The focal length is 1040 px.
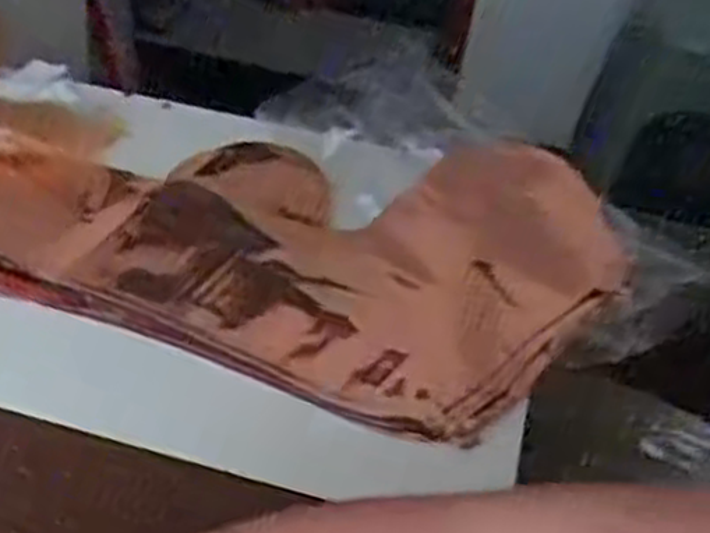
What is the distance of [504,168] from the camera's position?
2.261ft

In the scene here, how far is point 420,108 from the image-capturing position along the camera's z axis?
721 millimetres

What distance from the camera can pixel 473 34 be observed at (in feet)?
2.038

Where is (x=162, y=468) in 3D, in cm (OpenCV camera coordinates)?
(-9.2, 9.7, 48.4)

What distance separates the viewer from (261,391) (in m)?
0.537

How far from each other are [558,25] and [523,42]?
0.088 feet

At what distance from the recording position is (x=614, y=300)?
24.94 inches

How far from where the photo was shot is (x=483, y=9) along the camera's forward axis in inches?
23.33

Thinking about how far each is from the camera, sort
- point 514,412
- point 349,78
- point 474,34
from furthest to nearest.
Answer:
point 349,78 → point 474,34 → point 514,412

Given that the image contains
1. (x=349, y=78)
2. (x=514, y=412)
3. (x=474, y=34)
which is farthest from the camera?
(x=349, y=78)

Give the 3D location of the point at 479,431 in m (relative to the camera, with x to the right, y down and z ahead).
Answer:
(0.063, 0.085, 0.538)

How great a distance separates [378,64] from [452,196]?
0.326 feet

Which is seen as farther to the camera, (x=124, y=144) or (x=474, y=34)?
(x=124, y=144)

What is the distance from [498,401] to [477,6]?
0.702 feet

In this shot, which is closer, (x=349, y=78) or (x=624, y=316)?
(x=624, y=316)

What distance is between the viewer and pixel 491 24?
0.608m

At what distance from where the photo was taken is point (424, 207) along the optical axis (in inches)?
26.19

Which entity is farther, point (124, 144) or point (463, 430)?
point (124, 144)

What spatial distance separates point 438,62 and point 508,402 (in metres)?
0.240

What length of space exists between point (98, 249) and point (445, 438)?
26.2 cm

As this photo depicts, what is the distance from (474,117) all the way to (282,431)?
0.949ft

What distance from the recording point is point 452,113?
72.3 cm

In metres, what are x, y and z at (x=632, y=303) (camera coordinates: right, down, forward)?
(0.159, 0.023, 0.631)
